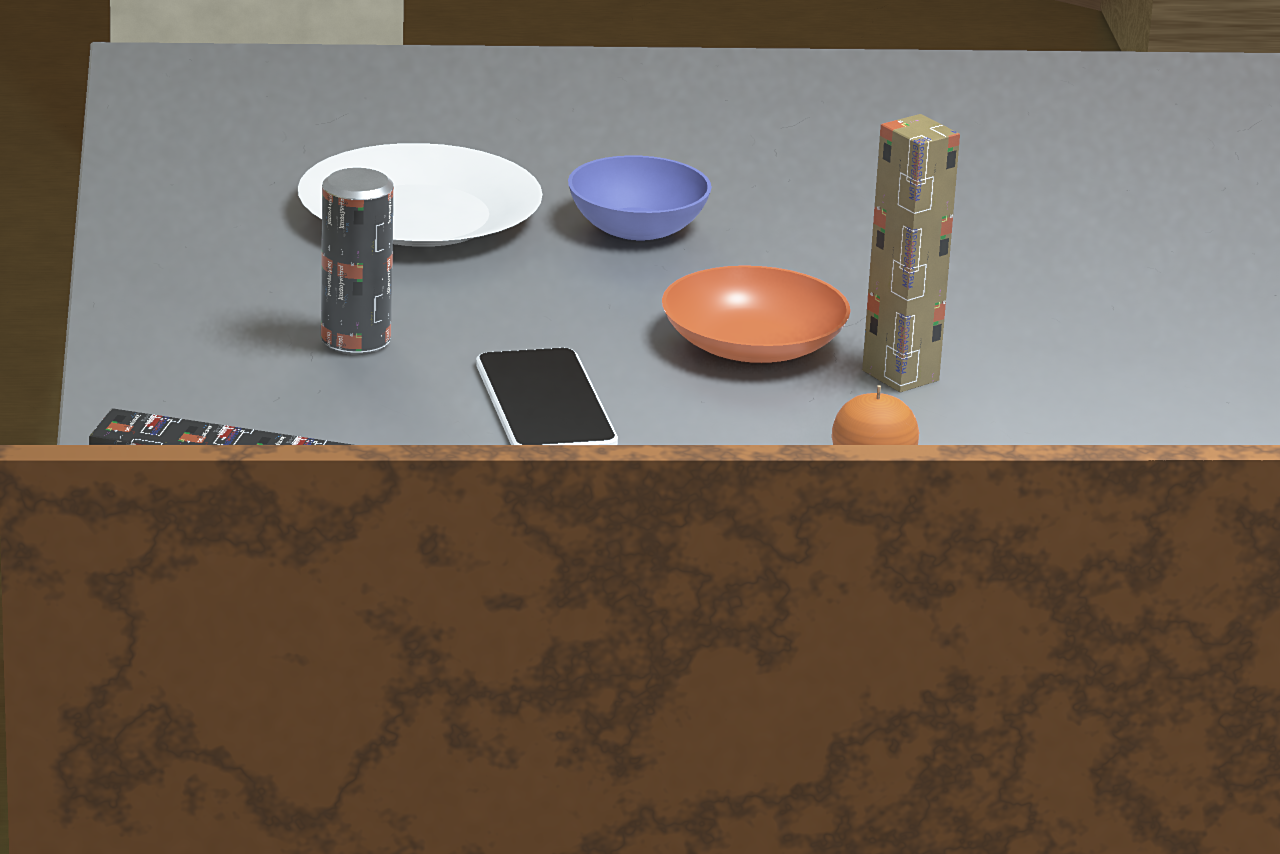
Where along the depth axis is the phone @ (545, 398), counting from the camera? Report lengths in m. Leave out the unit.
3.09
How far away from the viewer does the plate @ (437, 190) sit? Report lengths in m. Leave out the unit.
3.43
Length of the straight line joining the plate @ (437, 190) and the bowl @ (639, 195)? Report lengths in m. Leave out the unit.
0.17
